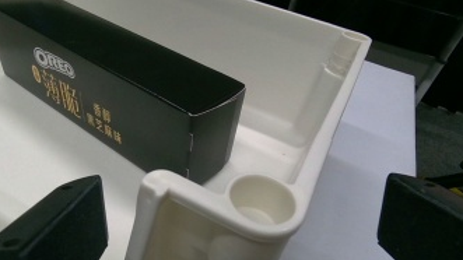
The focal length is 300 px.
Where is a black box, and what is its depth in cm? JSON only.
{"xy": [155, 104], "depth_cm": 14.7}
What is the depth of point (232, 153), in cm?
21.4
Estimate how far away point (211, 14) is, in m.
0.235
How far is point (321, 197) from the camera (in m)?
0.199
